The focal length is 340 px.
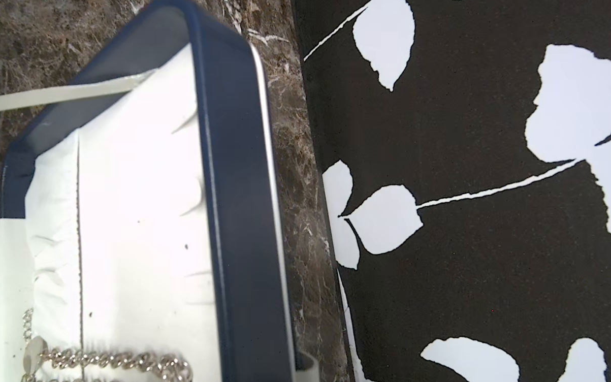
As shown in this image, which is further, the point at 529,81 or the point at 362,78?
the point at 362,78

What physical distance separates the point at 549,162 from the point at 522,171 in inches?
0.74

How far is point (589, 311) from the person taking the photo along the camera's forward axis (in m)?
0.31

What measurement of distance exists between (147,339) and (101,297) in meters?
0.04

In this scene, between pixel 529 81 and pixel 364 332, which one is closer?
pixel 529 81

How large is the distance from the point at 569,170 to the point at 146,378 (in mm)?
347

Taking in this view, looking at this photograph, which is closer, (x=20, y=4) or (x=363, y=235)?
(x=20, y=4)

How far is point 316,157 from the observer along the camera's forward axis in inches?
19.34

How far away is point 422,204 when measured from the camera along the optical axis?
1.294ft

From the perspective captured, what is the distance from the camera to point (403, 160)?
41.1cm

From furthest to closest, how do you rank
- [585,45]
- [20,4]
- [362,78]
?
1. [362,78]
2. [585,45]
3. [20,4]

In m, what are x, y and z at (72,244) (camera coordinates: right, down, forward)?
(-0.110, 0.023, 0.144)

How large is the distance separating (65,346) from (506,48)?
40.1 centimetres

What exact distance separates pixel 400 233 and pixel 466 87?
15.2cm

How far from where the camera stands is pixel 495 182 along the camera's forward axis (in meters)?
0.35

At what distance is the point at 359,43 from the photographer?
451 mm

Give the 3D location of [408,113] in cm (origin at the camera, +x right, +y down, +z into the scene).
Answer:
(10.8, -7.7, 40.8)

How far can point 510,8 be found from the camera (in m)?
0.35

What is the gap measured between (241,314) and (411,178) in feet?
1.15

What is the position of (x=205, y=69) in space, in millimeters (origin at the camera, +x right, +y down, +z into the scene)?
(-26, -29, 86)

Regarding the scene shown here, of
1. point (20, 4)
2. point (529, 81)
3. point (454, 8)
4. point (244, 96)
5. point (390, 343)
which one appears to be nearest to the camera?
point (244, 96)

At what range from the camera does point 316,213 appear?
43.4cm

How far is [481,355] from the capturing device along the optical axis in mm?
353
